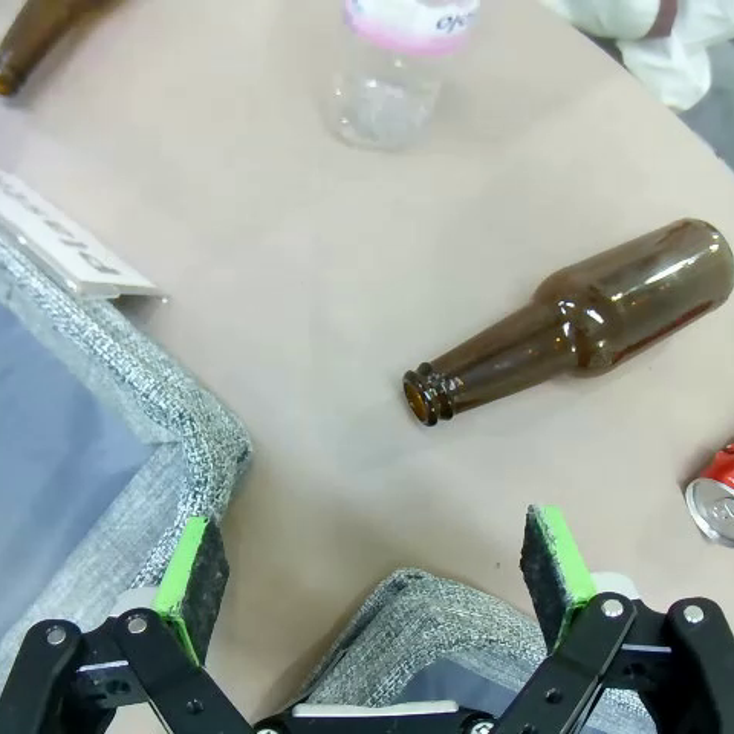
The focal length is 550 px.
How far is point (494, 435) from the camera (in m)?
0.267
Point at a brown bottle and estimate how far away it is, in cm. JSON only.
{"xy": [597, 312], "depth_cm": 23.9}
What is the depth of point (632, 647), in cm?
8.3
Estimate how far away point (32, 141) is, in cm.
24.9
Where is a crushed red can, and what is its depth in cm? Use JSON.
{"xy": [730, 497], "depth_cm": 25.0}
